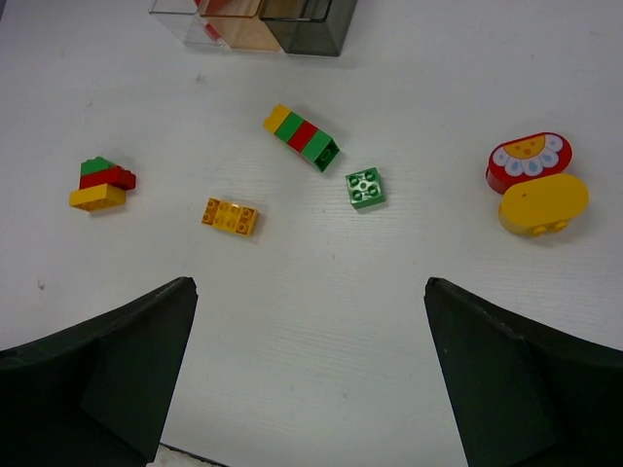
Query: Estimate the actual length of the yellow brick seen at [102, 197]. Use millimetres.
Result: 71 mm.
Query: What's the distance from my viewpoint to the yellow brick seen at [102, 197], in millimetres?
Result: 476 mm.
